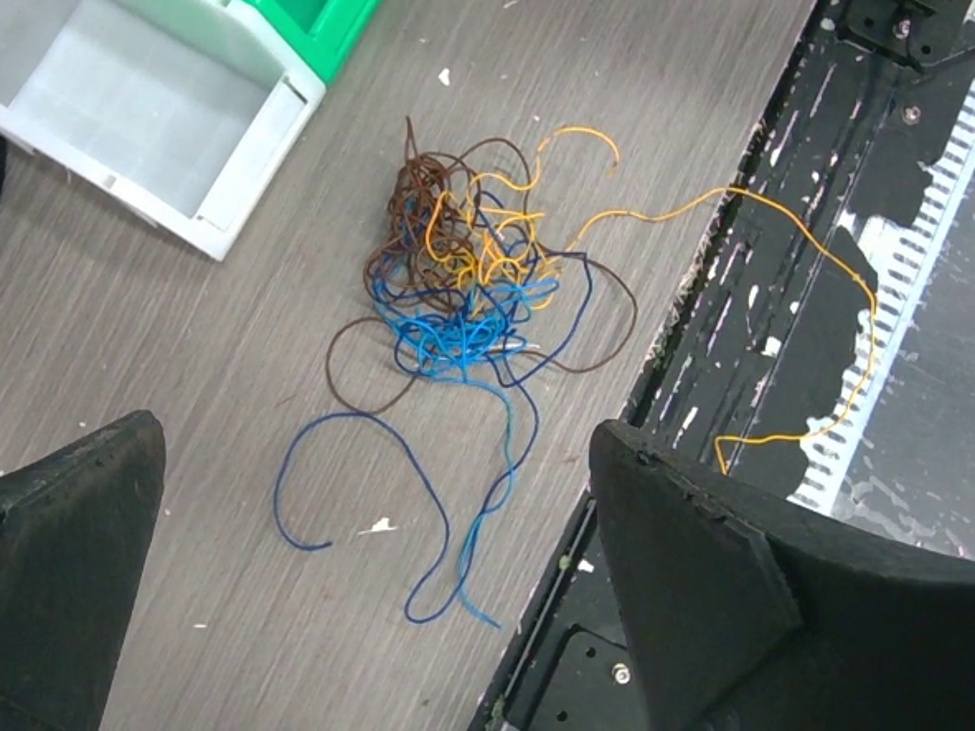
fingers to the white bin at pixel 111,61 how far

The separation between the fingertips and the white bin at pixel 111,61 measures 386 millimetres.

